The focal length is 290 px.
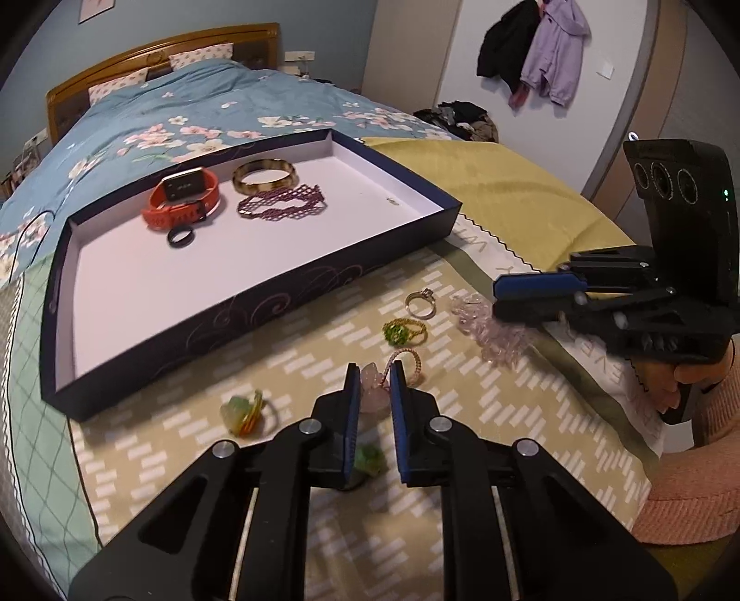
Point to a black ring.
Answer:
[181, 237]

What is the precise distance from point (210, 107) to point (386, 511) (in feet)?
3.701

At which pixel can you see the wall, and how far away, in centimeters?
[502,99], 126.7 centimeters

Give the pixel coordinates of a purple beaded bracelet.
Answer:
[282, 205]

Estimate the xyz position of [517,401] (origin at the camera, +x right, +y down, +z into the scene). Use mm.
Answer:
(80, 58, 137)

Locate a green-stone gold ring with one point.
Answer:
(402, 332)

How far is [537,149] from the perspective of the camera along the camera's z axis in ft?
4.138

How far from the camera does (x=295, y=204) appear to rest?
21.9 centimetres

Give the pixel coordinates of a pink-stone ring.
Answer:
[407, 364]

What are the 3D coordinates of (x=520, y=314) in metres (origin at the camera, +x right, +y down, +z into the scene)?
(0.082, 0.009, 0.144)

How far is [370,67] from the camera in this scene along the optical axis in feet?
6.270

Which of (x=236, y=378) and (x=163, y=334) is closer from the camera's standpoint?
(x=163, y=334)

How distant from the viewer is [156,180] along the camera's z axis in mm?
185

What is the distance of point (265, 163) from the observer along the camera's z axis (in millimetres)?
251

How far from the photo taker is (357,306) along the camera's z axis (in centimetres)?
16.3

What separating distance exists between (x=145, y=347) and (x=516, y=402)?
0.187 metres

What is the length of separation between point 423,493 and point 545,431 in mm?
80

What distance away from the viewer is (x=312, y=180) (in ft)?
0.819

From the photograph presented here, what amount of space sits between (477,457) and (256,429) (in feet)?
0.304

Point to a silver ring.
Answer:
(421, 303)

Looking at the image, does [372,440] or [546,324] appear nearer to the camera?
[372,440]

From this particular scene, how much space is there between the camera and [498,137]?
4.670ft

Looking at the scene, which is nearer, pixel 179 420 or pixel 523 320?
pixel 179 420
